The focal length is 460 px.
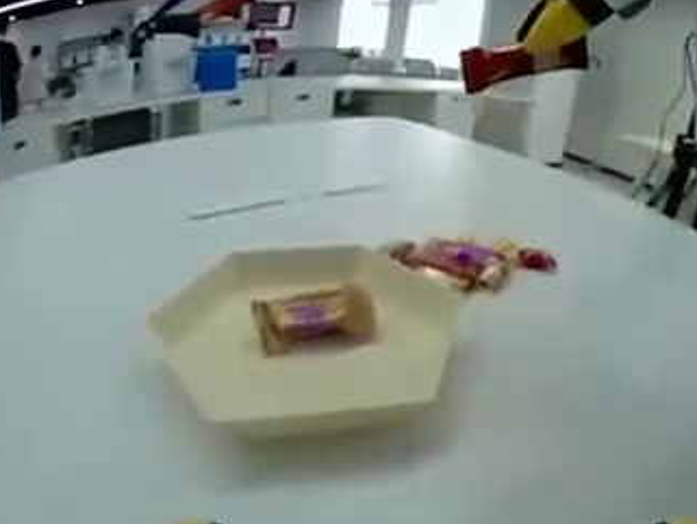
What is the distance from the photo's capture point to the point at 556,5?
0.23 metres

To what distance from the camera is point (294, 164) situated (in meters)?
0.76

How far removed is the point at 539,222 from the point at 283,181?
36.3 cm

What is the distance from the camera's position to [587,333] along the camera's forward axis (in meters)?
0.33

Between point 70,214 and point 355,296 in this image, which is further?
point 70,214

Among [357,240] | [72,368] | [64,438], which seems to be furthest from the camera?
[357,240]

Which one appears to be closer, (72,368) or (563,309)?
(72,368)

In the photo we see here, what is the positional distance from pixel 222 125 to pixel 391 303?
2.30 metres

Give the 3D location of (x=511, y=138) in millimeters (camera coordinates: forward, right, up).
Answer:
(3792, 1376, 1124)

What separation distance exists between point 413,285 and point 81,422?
25.1 centimetres

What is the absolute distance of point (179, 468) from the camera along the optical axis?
0.701ft

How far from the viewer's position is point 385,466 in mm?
219

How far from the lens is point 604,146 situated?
4.23m

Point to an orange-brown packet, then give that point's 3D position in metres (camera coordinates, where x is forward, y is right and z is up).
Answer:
(313, 318), at (0.295, -0.022, -0.036)

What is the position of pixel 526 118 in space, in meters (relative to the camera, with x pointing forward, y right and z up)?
(3.666, 1.473, 1.286)

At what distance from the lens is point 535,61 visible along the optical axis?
27.0cm

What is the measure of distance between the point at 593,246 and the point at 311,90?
2340 mm

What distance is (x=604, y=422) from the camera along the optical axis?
240mm
